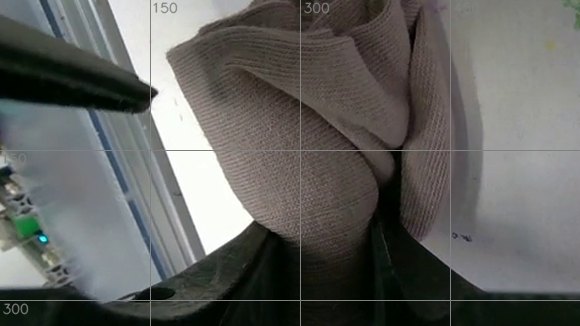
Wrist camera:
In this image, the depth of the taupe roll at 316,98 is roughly 98 millimeters.
